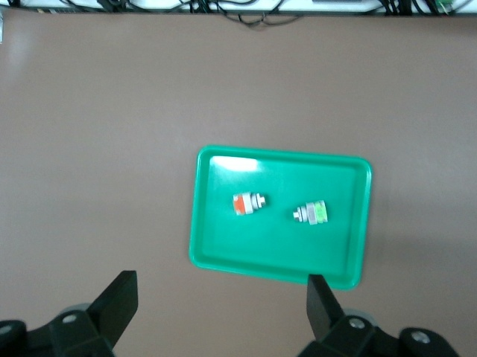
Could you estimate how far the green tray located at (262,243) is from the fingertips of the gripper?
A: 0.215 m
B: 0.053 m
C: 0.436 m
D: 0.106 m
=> C: 0.436 m
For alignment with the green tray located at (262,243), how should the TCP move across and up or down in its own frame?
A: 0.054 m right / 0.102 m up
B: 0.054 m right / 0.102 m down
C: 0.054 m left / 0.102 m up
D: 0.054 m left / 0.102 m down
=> B: 0.054 m right / 0.102 m down
